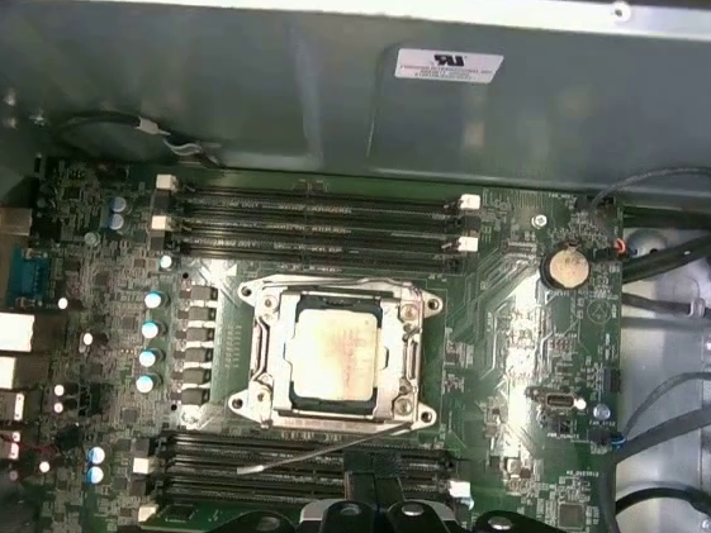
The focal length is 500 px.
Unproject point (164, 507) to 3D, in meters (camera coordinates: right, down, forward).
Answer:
(-0.092, 0.116, 0.234)

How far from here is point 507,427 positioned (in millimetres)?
251

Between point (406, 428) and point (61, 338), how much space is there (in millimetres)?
180

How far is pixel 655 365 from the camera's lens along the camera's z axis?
271 millimetres

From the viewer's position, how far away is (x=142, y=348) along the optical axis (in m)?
0.250

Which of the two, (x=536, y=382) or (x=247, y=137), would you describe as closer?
(x=247, y=137)

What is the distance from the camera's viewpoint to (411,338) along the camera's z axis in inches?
9.81

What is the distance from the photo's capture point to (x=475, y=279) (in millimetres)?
259

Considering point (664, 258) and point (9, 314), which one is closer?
point (9, 314)

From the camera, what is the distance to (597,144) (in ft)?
0.676

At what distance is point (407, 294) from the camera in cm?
25.5

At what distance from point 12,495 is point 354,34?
10.33 inches

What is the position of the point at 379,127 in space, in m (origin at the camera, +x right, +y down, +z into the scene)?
(0.010, -0.056, 0.204)

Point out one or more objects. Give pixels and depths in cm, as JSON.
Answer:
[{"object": "cpu", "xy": [333, 361], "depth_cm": 24.4}, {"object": "motherboard", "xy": [515, 318], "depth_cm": 25.7}]

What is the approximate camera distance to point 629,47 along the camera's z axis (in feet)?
0.394

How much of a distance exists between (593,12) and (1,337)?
25.5 cm

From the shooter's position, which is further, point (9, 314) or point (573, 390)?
point (573, 390)

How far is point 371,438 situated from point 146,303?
0.131m
